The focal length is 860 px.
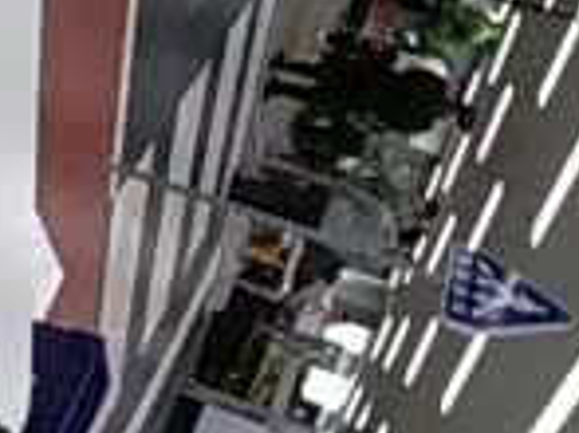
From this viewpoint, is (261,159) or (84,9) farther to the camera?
(261,159)

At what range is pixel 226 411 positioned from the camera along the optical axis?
26.932ft

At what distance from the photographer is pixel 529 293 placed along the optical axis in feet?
11.503

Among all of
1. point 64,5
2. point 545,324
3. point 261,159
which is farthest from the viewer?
point 261,159

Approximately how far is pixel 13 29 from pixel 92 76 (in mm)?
2777

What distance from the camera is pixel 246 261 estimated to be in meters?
8.948

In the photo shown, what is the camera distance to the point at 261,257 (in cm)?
892.4

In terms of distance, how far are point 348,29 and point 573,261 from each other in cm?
417.7

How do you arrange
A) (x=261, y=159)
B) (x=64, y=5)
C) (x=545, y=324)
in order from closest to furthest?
(x=64, y=5) < (x=545, y=324) < (x=261, y=159)

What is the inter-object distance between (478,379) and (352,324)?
2480mm

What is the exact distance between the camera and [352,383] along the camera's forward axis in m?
9.402

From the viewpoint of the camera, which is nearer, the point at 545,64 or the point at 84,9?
the point at 84,9

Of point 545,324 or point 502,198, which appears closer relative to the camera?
point 545,324

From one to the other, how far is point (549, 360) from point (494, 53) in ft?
14.897

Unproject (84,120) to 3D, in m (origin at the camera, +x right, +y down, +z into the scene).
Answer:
(-0.825, -0.388, 3.334)

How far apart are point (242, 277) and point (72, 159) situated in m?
5.601

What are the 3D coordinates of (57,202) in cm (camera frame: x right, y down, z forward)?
(-98.0, -5.7, 349.0)

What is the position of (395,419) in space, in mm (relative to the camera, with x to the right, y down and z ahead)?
(1014, 2031, 8959)

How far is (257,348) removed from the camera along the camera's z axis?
9.239m

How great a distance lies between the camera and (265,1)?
19.528 feet

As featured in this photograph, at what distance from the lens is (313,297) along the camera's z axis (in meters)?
9.372

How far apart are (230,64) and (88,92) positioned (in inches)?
89.85

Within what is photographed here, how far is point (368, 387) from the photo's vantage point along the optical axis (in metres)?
9.394
